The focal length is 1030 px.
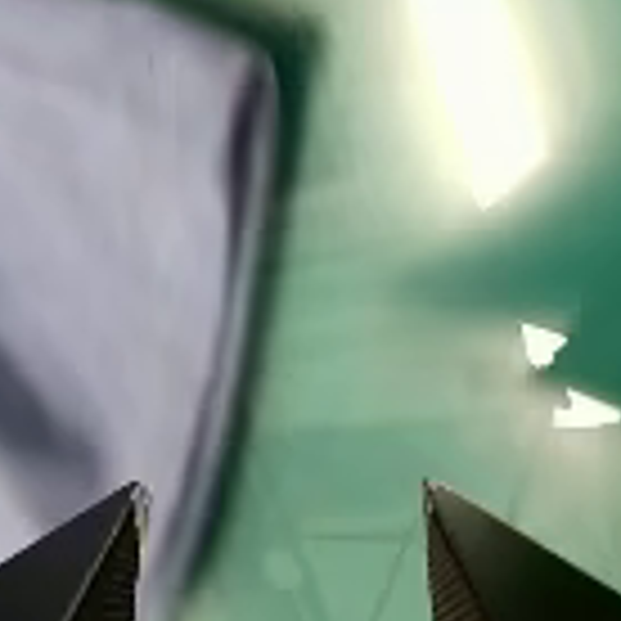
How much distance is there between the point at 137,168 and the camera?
192 millimetres

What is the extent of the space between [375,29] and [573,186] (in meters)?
0.038

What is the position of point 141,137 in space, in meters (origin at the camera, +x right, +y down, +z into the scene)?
(-0.031, -0.032, 0.189)

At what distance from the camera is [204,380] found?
20.3 cm

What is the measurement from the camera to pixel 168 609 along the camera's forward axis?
0.231 meters

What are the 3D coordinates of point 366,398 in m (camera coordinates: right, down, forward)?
(0.010, 0.016, 0.187)

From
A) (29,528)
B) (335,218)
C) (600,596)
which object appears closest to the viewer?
(600,596)

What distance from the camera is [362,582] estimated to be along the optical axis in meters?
0.203

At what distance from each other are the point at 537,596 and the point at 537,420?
0.049m

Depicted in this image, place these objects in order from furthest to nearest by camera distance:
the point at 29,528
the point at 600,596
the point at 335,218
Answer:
the point at 29,528
the point at 335,218
the point at 600,596

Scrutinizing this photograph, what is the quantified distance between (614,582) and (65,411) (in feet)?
0.391

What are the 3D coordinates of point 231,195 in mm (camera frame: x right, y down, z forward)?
(-14, -20, 184)

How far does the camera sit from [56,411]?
228 millimetres

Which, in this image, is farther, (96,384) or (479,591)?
(96,384)

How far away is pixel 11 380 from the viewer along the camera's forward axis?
0.760 feet

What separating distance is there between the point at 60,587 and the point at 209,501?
9.4cm

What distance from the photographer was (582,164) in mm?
154

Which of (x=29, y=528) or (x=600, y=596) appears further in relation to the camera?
(x=29, y=528)

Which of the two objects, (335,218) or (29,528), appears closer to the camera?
(335,218)

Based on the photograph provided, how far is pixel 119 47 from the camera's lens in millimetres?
184

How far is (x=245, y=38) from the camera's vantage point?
0.172 metres

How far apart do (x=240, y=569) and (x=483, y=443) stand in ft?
0.223
